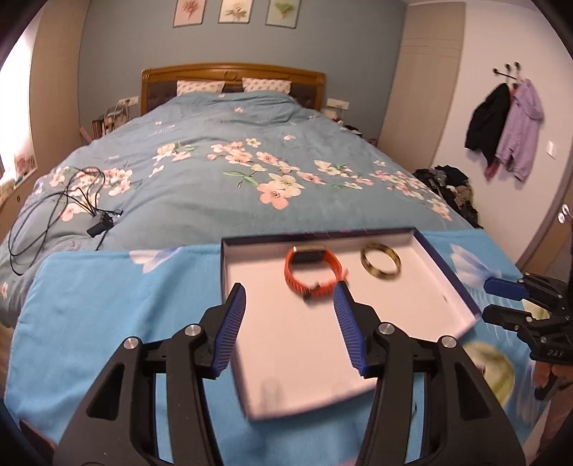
With the spot at pixel column 195, row 344 set to zero depth, the spot at pixel column 400, row 237 sits at 0.251 meters.
Relative to the camera, the spot at pixel column 196, row 339 sits at a depth of 0.069 meters.
Comparing the spot at pixel column 323, row 99 with the spot at pixel column 423, row 267, the nearer to the camera is the spot at pixel column 423, row 267.
Looking through the camera, the spot at pixel column 239, row 45 is about 1.482 meters away.
The spot at pixel column 273, row 100 lies at roughly 1.567 meters from the camera.
The spot at pixel column 273, row 100 and the spot at pixel column 400, row 237 are 1.669 meters apart.
